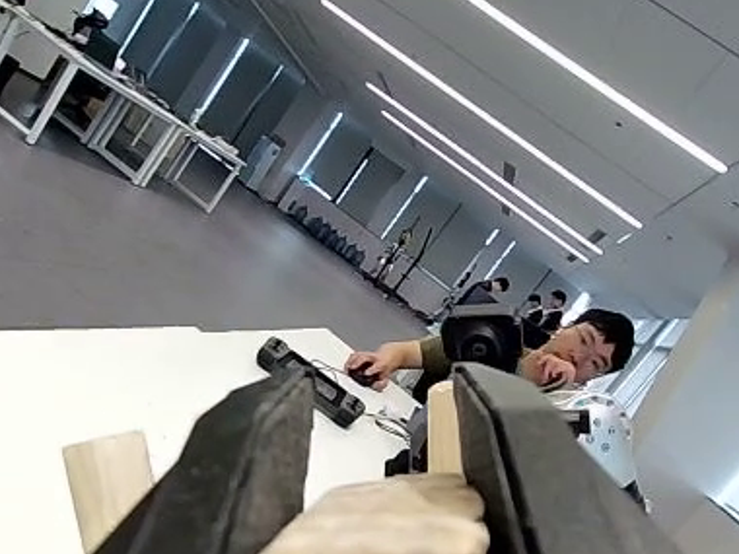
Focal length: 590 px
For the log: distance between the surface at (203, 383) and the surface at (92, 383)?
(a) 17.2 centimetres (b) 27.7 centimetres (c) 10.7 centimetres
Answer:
a
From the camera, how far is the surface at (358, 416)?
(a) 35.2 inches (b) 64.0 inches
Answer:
a
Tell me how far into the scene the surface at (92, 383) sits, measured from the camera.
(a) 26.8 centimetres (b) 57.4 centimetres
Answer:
b
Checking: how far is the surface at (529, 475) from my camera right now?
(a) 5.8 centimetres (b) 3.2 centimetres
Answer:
a
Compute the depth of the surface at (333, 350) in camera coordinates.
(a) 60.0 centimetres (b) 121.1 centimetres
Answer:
b
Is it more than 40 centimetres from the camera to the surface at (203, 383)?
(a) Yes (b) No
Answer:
a
